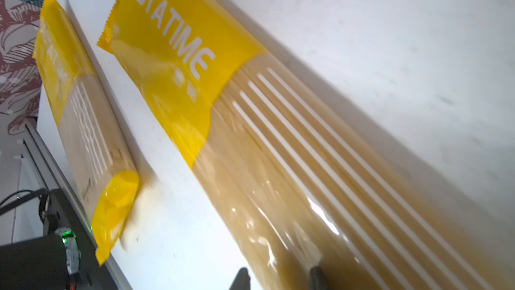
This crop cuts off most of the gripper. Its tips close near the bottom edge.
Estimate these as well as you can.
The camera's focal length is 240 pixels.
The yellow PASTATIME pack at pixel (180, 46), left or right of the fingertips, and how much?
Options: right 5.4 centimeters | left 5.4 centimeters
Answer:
left 5.4 centimeters
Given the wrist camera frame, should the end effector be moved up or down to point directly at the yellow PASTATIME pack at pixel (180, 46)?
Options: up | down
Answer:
up
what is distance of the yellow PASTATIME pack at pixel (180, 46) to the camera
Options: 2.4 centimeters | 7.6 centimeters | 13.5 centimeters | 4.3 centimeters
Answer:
13.5 centimeters
